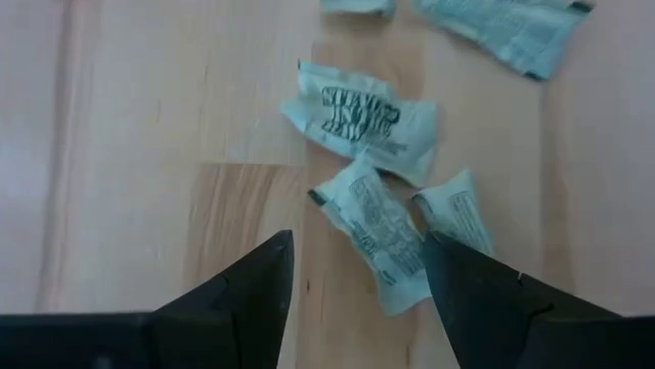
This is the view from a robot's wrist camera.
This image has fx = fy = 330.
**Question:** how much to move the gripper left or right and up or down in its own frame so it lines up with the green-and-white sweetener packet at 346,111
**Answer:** 5 mm left and 41 mm up

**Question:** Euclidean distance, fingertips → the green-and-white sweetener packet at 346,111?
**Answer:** roughly 46 mm

